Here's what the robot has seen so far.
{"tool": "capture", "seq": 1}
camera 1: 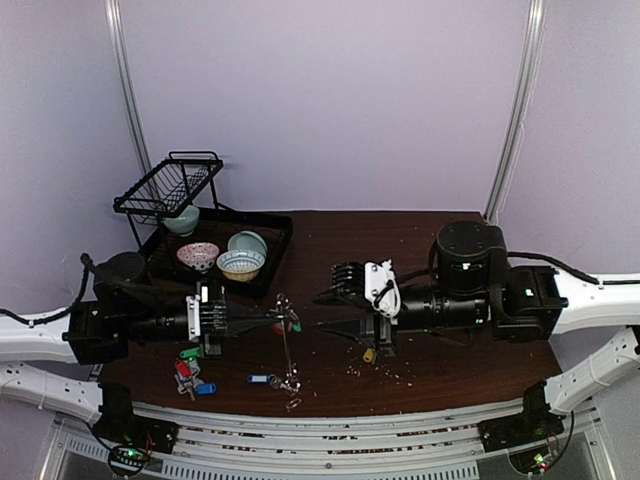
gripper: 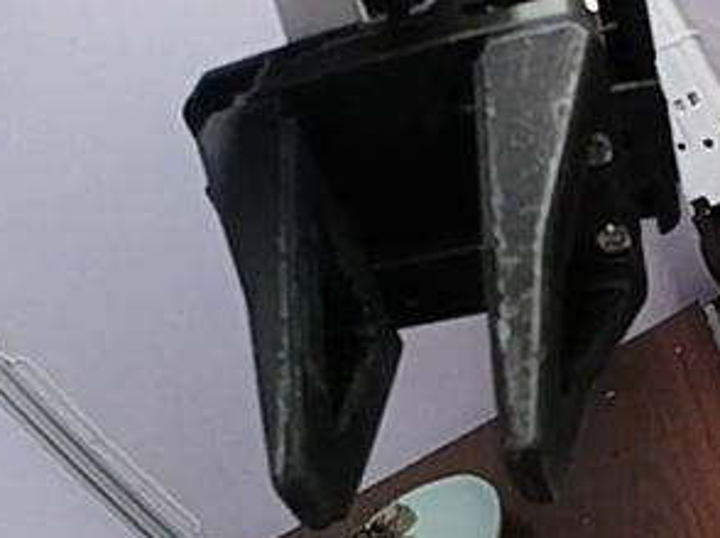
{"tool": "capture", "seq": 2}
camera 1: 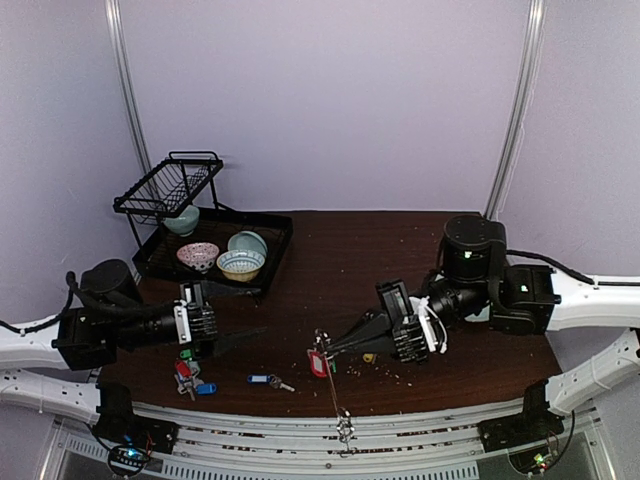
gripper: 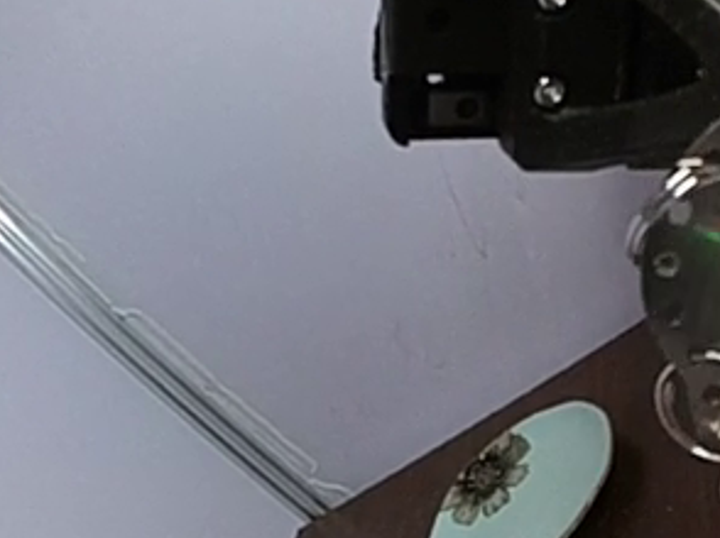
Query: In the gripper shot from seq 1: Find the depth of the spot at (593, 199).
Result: It's about 15.6 cm away.
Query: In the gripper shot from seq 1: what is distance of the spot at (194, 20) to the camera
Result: 73.5 cm or so.
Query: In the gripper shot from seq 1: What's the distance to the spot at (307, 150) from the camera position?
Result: Maybe 15.3 cm.
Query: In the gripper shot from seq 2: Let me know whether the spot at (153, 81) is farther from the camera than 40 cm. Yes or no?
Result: Yes.
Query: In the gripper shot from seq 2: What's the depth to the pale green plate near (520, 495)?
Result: Its depth is about 68.1 cm.
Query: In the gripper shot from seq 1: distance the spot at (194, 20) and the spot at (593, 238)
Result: I'd say 65.0 cm.
